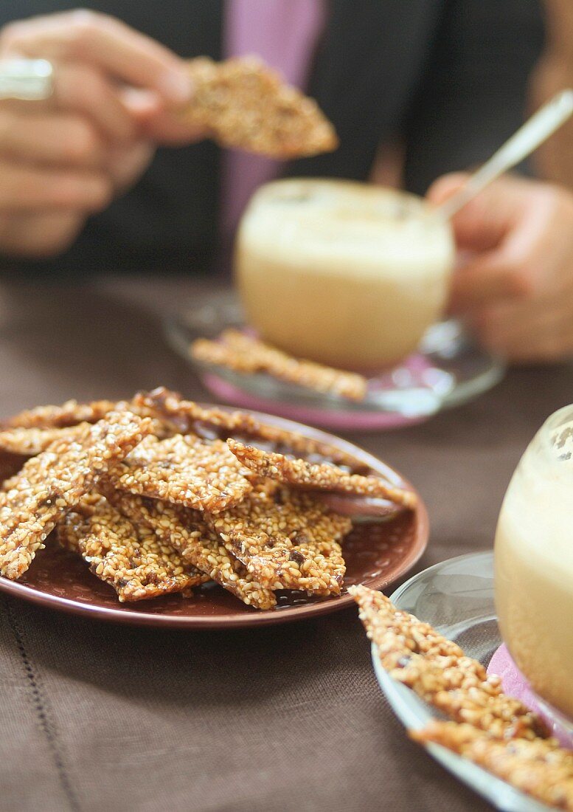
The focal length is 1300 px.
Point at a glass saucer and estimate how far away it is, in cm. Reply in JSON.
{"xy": [384, 397], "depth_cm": 50.9}
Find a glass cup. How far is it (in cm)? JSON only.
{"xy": [341, 270], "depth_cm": 53.0}
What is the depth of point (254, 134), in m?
0.57
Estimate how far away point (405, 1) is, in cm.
75.0
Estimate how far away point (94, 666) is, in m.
0.36
